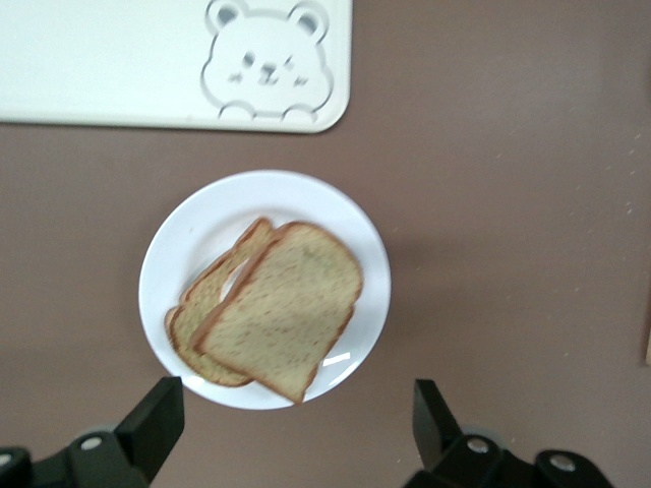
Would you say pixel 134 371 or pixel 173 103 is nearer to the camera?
pixel 173 103

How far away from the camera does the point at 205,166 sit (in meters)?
0.357

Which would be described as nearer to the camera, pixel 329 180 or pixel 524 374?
pixel 329 180

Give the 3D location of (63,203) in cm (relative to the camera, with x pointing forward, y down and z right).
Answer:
(33.9, -3.6, -23.0)

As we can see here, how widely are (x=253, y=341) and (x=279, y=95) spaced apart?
21.6cm

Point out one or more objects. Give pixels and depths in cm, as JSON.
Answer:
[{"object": "plate", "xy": [192, 228], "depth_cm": 33.8}]

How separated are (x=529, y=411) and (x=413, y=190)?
0.316 metres

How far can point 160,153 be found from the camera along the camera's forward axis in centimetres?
34.6

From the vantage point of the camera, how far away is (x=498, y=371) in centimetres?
46.0

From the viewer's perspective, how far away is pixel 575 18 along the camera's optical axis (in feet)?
1.308

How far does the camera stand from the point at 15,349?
352mm

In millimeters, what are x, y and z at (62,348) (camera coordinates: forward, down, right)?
(360, 95, -245)

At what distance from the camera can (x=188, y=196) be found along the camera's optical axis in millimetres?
358

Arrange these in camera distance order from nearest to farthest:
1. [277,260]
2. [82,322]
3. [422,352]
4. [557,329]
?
[277,260], [82,322], [422,352], [557,329]

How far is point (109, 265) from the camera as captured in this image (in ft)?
1.164

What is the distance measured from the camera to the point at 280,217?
36.0cm

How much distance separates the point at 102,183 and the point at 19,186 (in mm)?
64

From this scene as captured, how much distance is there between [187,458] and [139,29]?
0.407 metres
